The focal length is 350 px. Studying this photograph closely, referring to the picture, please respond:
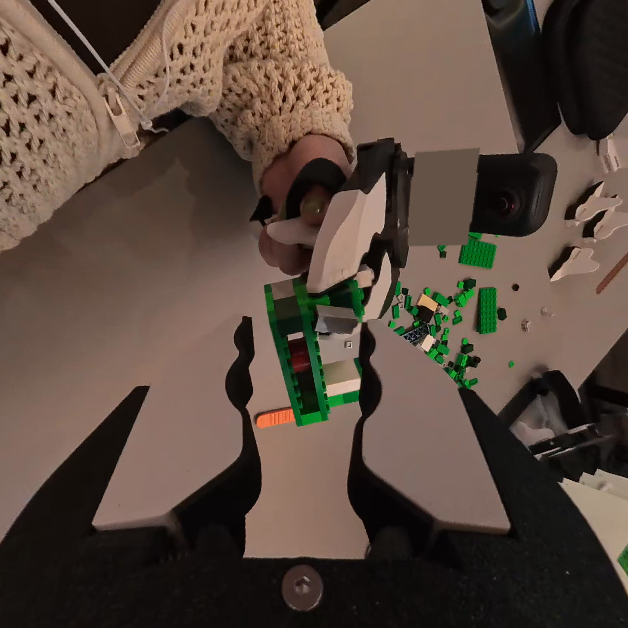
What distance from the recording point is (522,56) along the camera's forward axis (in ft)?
1.63

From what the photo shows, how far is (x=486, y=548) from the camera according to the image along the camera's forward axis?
0.06m

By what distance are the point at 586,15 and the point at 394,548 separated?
2.274ft

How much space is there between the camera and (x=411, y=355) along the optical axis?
104 millimetres

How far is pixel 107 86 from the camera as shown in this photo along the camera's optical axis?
17.7 cm

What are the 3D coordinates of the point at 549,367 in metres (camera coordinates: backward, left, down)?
(-0.618, -0.416, 0.101)

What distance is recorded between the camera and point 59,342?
0.905 feet

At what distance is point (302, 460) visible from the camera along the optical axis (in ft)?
1.32

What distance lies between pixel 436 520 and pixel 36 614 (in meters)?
0.06

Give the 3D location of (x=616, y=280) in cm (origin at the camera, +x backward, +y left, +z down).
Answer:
(-73.3, -61.5, -6.0)

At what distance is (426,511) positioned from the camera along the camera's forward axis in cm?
6.0

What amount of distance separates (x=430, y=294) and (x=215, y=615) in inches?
17.78

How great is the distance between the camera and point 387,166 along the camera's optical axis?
0.666ft

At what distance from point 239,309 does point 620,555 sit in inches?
17.78

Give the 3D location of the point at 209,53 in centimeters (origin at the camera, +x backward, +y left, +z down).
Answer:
(-21.7, 6.1, -14.9)

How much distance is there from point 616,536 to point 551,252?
43.2 centimetres

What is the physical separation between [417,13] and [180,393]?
46.5 centimetres

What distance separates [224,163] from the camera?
0.32 meters
